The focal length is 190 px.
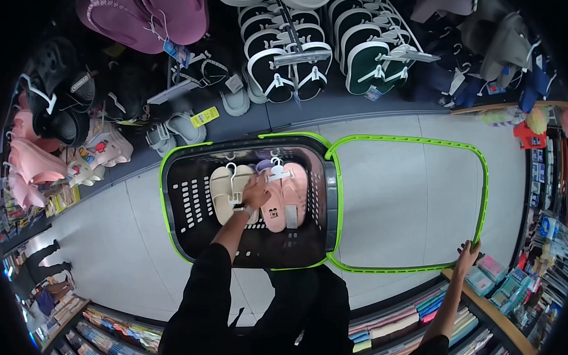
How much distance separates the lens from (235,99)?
0.687 m

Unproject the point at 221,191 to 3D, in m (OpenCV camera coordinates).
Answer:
(-0.248, 0.052, 0.739)

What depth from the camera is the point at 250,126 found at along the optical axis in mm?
756

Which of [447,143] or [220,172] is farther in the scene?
[220,172]

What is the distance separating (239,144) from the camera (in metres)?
0.488

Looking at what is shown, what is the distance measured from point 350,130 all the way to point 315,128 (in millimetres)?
186

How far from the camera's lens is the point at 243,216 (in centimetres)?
50.4

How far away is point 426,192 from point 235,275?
1246mm

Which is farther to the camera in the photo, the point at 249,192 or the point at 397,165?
the point at 397,165

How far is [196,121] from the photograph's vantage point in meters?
0.694

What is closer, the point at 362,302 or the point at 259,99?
the point at 259,99

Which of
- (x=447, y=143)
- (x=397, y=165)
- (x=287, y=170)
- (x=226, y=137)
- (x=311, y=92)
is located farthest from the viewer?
(x=397, y=165)

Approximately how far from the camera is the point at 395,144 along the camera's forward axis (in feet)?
2.997

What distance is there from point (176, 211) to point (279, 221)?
365 mm

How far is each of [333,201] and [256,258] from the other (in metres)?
0.419

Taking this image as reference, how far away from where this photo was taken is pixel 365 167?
0.913 meters

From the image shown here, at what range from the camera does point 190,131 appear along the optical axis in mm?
703

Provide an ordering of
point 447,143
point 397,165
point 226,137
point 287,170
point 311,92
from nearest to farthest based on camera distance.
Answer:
point 447,143
point 311,92
point 287,170
point 226,137
point 397,165

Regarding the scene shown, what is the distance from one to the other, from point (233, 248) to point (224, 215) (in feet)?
1.105

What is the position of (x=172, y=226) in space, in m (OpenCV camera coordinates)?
(-0.363, 0.150, 0.528)

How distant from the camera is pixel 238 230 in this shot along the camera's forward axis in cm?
46.9

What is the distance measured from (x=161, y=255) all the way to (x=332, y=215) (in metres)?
1.167

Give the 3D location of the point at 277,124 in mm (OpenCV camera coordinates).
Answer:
(-28, -216, 766)
